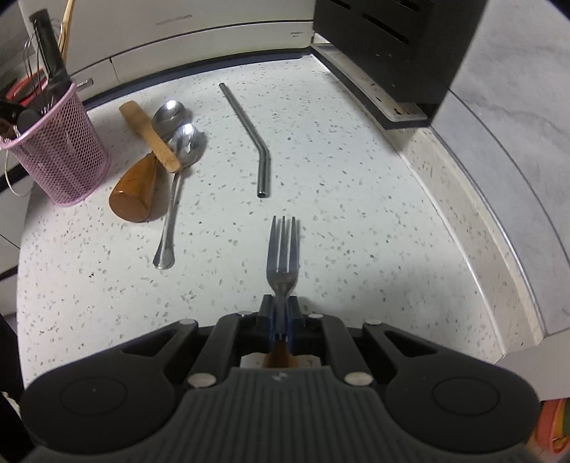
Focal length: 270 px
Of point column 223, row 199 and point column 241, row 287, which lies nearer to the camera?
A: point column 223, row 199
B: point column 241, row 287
B

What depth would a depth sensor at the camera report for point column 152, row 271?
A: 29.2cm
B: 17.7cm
B

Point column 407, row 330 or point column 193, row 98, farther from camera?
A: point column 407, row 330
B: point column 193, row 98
B

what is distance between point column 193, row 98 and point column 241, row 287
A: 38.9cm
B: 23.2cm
B

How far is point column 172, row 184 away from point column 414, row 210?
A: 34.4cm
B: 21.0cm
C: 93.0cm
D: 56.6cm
B

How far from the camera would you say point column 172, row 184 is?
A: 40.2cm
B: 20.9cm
B

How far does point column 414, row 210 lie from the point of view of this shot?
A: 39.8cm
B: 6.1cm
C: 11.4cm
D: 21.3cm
D

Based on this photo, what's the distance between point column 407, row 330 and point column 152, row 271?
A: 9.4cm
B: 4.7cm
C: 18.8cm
C

